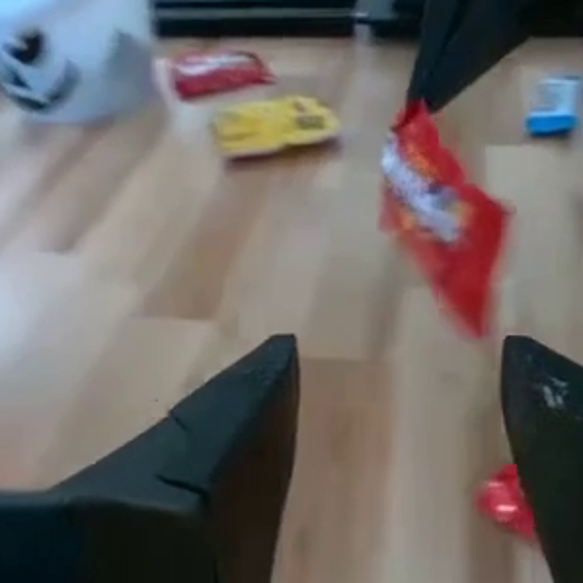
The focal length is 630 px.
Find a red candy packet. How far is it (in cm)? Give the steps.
Pixel: (209, 71)
Opposite edges: (171, 79), (261, 61)
Size in pixels = √((261 − 171)² + (79 − 61)²) = 92 px
Real size ≈ 7.6 cm
Distance = focal length × real size / size in pixels = 630 × 7.6 / 92 = 52.0 cm
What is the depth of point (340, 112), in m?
0.46
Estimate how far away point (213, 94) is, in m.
0.50
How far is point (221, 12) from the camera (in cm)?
60.9
